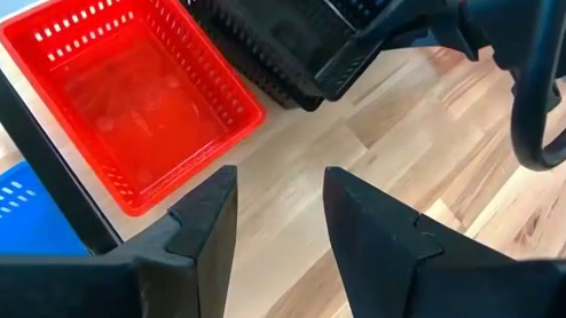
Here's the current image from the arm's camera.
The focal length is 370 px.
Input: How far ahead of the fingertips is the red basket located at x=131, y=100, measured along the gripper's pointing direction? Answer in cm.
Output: That'd be 19.7 cm.
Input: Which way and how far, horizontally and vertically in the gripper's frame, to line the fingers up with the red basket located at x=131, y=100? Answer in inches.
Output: It's 4.4 in left and 1.3 in down.
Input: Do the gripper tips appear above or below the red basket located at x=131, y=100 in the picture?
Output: The gripper tips appear below the red basket located at x=131, y=100 in the picture.
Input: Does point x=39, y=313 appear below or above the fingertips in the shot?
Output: In the shot, point x=39, y=313 is below the fingertips.
